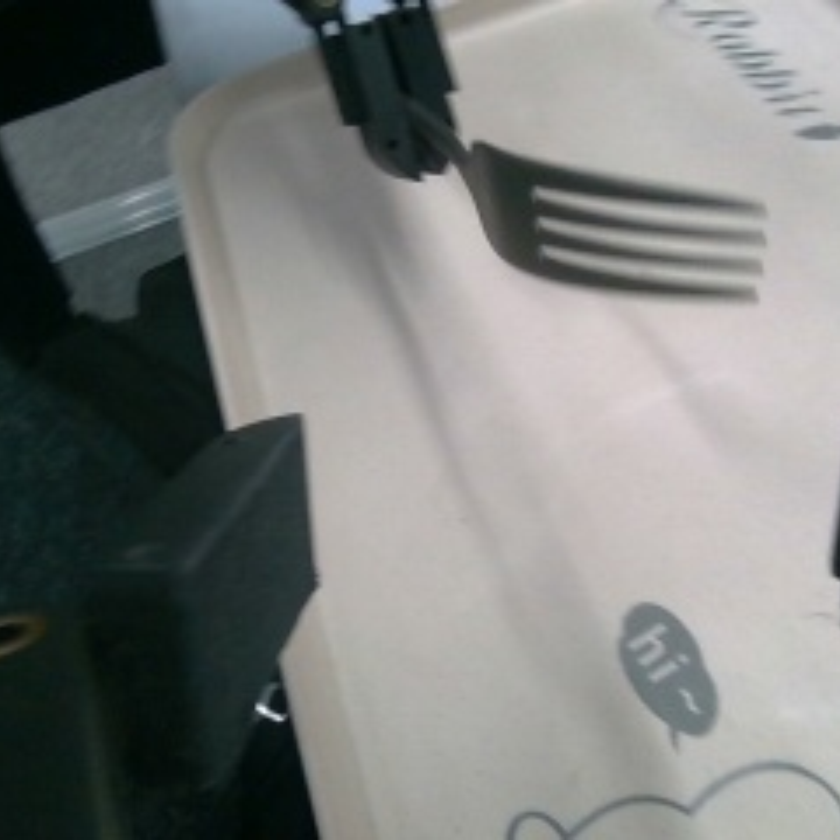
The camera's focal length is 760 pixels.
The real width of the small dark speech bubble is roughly 0.018 metres.
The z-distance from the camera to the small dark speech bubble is 0.181 metres.
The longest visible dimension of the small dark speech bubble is 0.031 metres.
